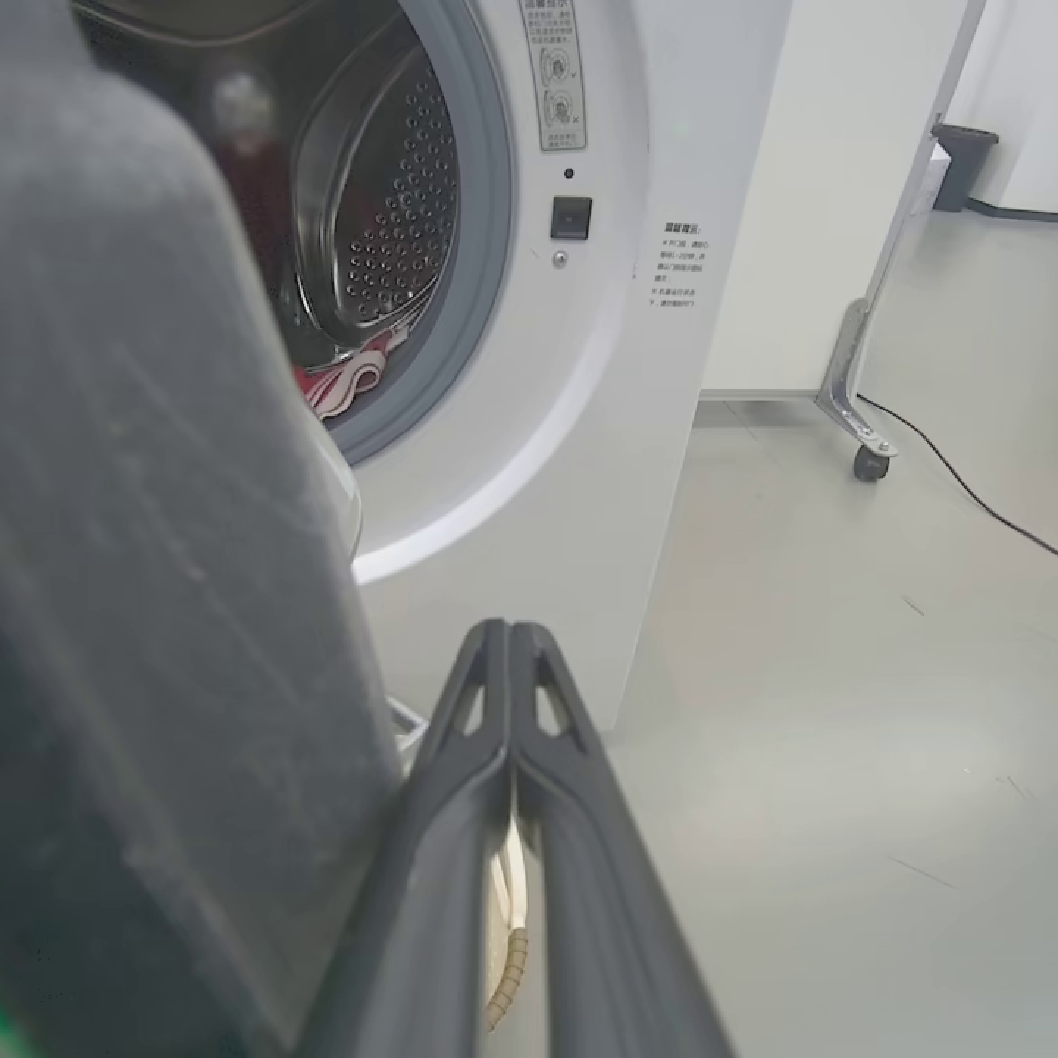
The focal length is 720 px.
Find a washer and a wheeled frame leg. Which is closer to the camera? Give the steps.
Washer: pixel (510, 438), depth ≈ 46.1 cm
Wheeled frame leg: pixel (876, 453), depth ≈ 108.5 cm
Depths: 46.1 < 108.5
Closer to the camera: washer
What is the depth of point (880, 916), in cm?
57.0
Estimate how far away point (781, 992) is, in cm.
51.7
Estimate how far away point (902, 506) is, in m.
1.067
